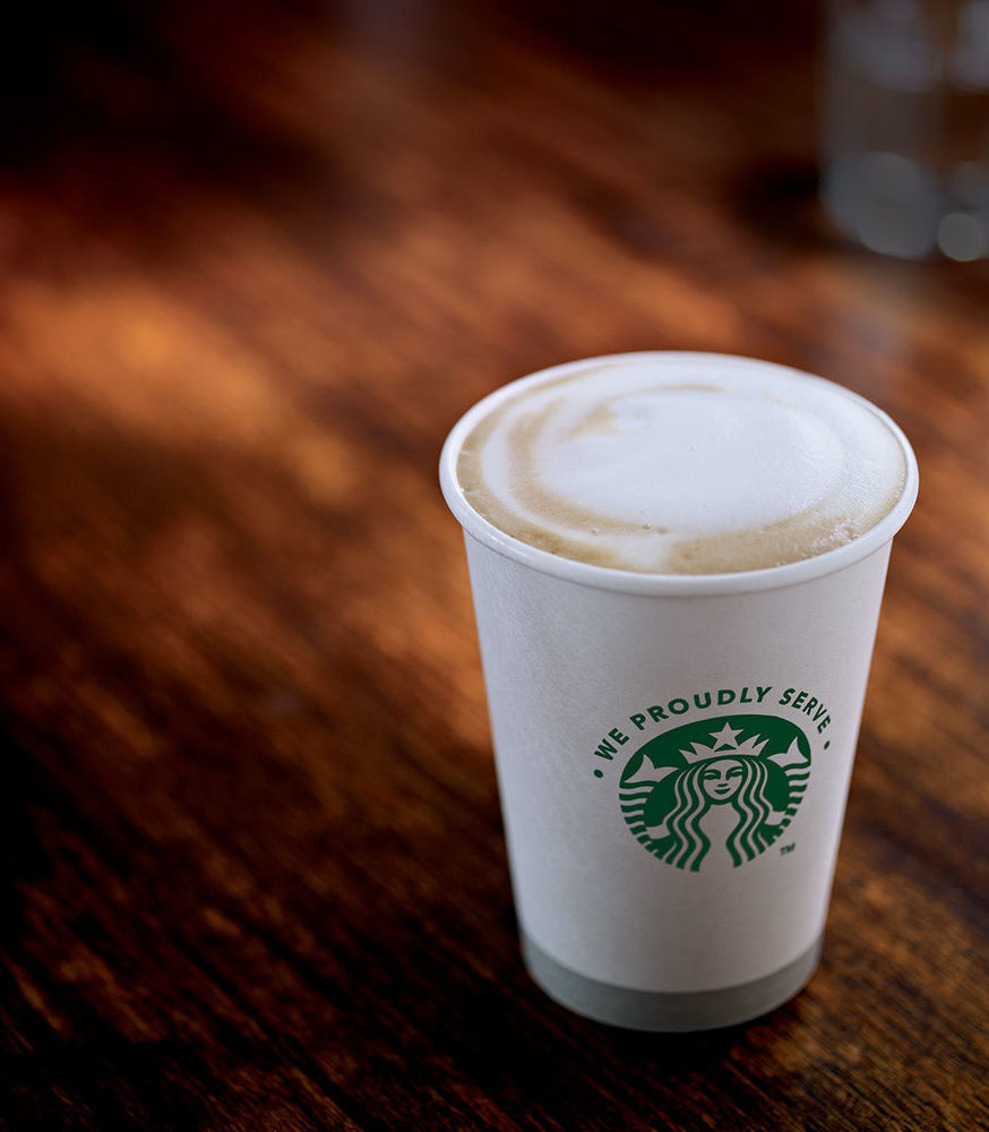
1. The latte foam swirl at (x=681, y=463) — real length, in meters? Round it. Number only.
0.09
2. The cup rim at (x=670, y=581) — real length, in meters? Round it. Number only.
0.08
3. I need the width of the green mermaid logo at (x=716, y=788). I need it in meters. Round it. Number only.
0.04
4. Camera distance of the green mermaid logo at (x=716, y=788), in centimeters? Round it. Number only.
40
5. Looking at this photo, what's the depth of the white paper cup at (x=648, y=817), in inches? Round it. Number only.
16
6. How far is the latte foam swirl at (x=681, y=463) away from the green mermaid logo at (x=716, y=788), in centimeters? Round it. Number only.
6
